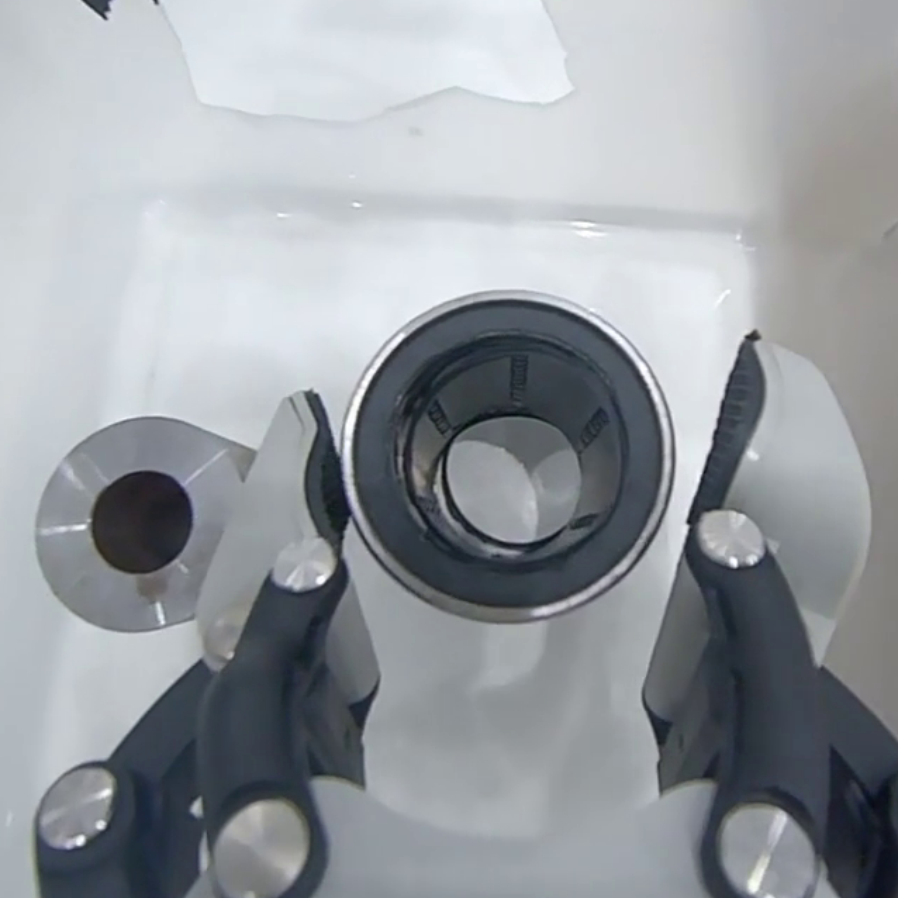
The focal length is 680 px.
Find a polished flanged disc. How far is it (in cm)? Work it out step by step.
Location: (80, 562)
Endpoints: (92, 624), (169, 418)
Span in pixels = √((169 − 92)² + (624 − 418)²) = 220 px
Actual span ≈ 3.7 cm
Distance from the camera = focal length × actual span ÷ span in pixels = 680 × 3.7 ÷ 220 = 11.4 cm
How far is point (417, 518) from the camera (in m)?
0.10
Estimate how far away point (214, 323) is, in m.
0.18
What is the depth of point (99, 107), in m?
0.15
